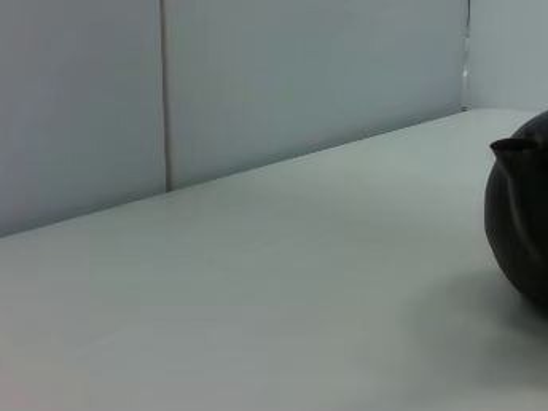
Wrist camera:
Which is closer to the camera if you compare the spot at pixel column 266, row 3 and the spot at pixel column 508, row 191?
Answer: the spot at pixel column 508, row 191
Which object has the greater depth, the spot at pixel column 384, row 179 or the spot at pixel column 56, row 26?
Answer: the spot at pixel column 384, row 179
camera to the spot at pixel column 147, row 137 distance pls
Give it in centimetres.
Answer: 63.5cm
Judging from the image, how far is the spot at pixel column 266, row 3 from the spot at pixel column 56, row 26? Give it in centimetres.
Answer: 19.2cm
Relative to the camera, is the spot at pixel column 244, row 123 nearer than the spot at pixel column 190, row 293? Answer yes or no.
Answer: no
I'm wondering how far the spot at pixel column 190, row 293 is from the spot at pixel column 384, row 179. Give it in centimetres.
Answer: 25.4cm
